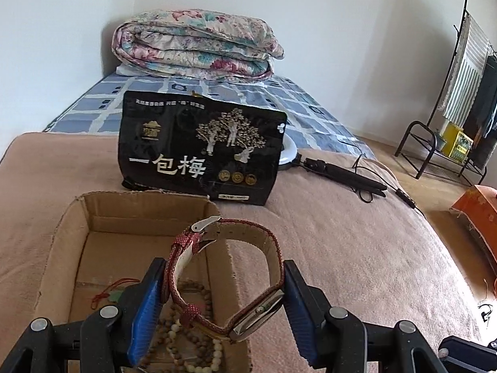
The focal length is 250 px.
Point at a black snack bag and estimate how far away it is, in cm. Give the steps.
Pixel: (201, 157)
Endpoints: (118, 136), (280, 157)
Span in the image = sqrt((280 - 118)^2 + (157 - 136)^2) = 163 px
Real span ≈ 23.5 cm
Distance = focal length * real span / span in the image = 250 * 23.5 / 163 = 36.0 cm
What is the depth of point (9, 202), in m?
0.292
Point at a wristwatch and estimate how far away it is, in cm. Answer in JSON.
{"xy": [245, 311], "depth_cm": 9.6}
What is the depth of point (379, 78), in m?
1.460
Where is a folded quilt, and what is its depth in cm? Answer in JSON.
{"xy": [197, 44], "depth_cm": 89.2}
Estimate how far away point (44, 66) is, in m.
0.443
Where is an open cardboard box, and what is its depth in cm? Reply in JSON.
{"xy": [149, 211], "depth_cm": 29.1}
